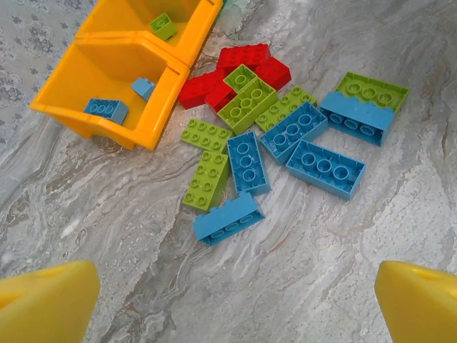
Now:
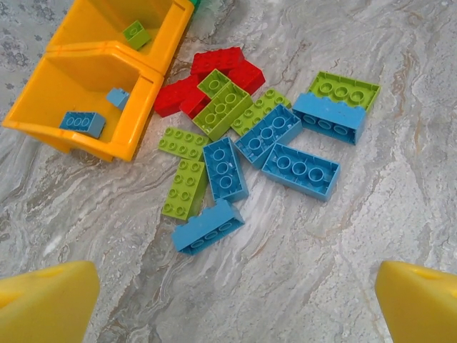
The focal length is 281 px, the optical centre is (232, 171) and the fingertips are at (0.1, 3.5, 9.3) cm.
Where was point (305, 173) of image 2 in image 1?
[329, 171]
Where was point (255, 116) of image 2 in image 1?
[280, 112]
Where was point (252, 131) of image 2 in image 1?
[277, 127]
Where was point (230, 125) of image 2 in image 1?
[255, 120]
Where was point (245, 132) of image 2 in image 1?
[270, 128]
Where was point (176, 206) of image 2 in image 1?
[198, 197]
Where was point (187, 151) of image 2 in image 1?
[210, 143]
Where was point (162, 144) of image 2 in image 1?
[185, 135]
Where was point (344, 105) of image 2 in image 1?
[372, 106]
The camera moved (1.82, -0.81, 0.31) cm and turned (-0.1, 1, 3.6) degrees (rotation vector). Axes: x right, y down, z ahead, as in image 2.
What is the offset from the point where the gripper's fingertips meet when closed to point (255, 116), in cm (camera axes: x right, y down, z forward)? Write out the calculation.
Same point in image 1: (280, 112)
Lens distortion: small
Corrected for the turn = (280, 112) rotated by (0.1, -1, -3.6) degrees = (271, 109)
Shift in x = 271 − 255 = 16 px
Pixels from centre = 271 − 232 = 39 px
Depth = (focal length × move right − pixels from centre × move ahead) / shift = (281 × 1.82 − 39 × 0.31) / 16 = (511.42 − 12.09) / 16 = 499.33 / 16 = 31.2 cm
Right of the camera = (x − centre x) × depth / focal length = (255 − 232) × 31.2 / 281 = 2.6 cm
Down from the camera = (y − centre y) × depth / focal length = (116 − 171) × 31.2 / 281 = -6.1 cm
Offset = (right, down, depth) − fingertips = (2.6, -6.1, 31.2) − (0.1, 3.5, 9.3) = (2.5, -9.6, 21.9) cm
Is that point where the fingertips would close? no
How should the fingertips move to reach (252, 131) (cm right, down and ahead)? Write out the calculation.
Same point in image 1: (277, 127)
Lens distortion: small
Corrected for the turn = (277, 127) rotated by (0.1, -1, -3.6) degrees = (269, 124)
Shift in x = 269 − 252 = 17 px
Pixels from centre = 269 − 232 = 37 px
Depth = (focal length × move right − pixels from centre × move ahead) / shift = (281 × 1.82 − 37 × 0.31) / 17 = (511.42 − 11.47) / 17 = 499.95 / 17 = 29.4 cm
Right of the camera = (x − centre x) × depth / focal length = (252 − 232) × 29.4 / 281 = 2.1 cm
Down from the camera = (y − centre y) × depth / focal length = (131 − 171) × 29.4 / 281 = -4.2 cm
Offset = (right, down, depth) − fingertips = (2.1, -4.2, 29.4) − (0.1, 3.5, 9.3) = (2.0, -7.7, 20.1) cm
Is that point where the fingertips would close? no
